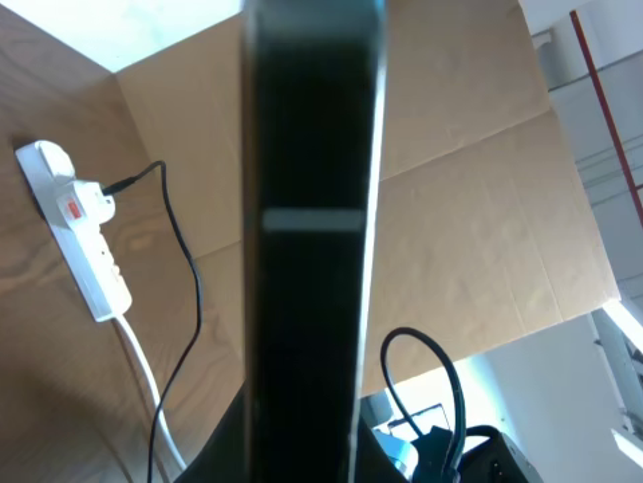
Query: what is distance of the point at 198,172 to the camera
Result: Approximately 884 millimetres.
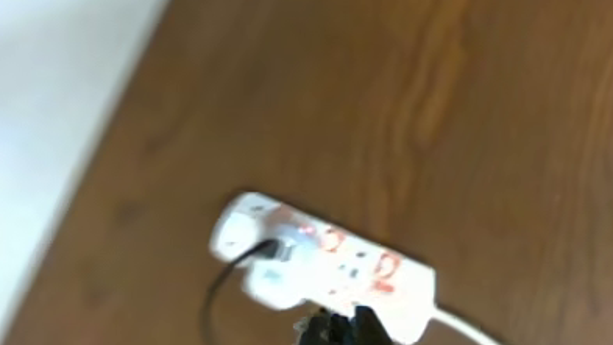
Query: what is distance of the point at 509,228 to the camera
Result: Approximately 427 millimetres.
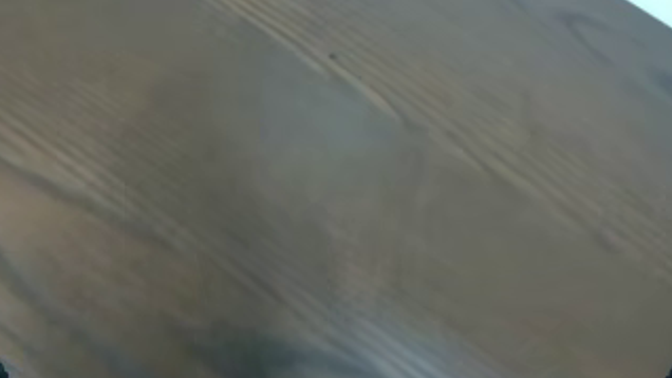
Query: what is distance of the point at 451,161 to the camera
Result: Approximately 482 millimetres.
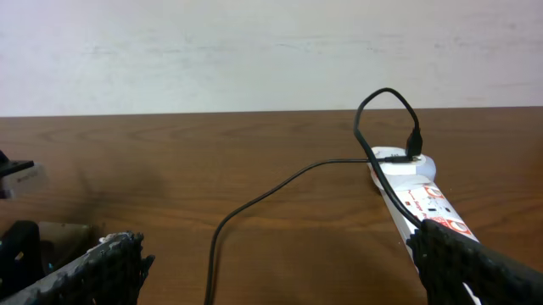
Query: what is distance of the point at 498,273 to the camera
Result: Approximately 60 millimetres.
